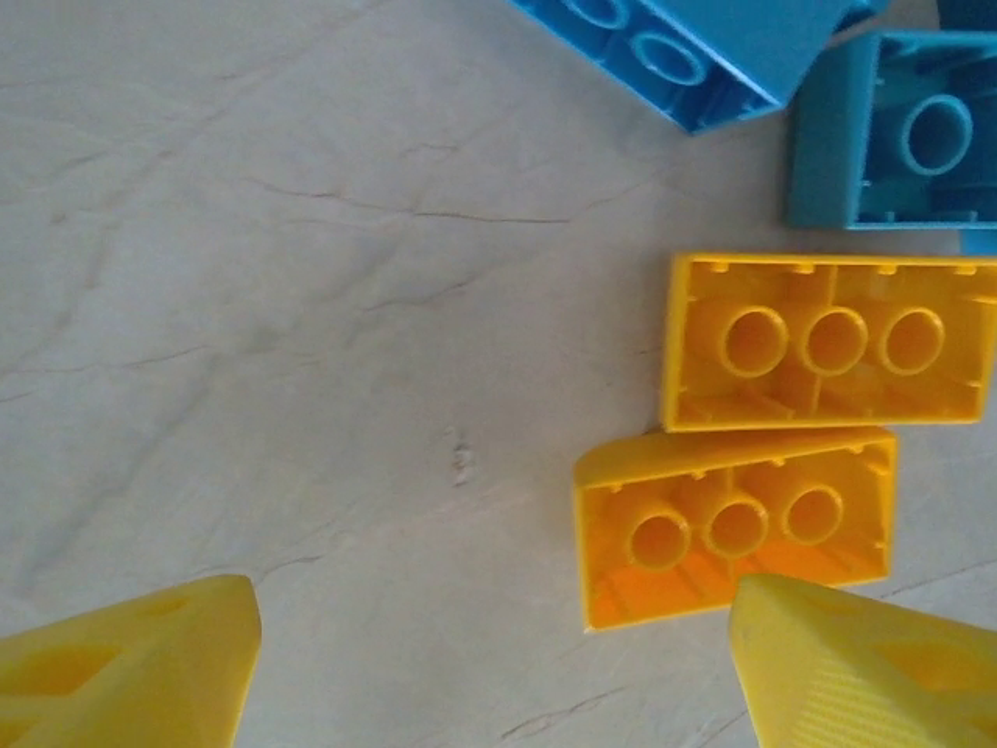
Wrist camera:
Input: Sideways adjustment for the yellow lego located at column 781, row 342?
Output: Just about 52 millimeters right.
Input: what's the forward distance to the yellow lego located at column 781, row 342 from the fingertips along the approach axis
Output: Still 33 millimeters.
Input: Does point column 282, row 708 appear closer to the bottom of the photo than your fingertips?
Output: Yes.
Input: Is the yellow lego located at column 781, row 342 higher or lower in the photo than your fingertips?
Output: In the photo, the yellow lego located at column 781, row 342 appears higher than the fingertips.
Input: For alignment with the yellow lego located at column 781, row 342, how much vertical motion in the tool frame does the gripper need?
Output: Roughly 30 millimeters up.
